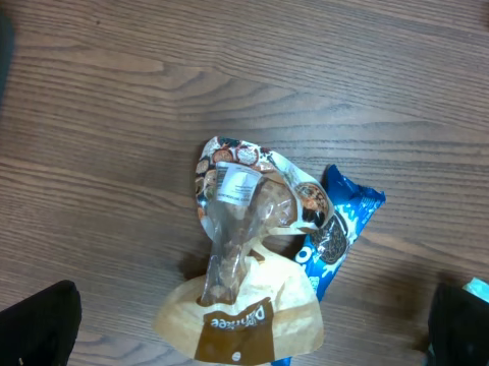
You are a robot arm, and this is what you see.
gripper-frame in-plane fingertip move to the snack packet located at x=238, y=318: left 0.009 metres, down 0.162 metres
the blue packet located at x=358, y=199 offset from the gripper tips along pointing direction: 0.192 metres
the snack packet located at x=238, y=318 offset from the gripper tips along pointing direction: 0.138 metres
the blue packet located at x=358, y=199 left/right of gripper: right
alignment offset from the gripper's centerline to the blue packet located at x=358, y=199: right 0.098 metres, down 0.072 metres
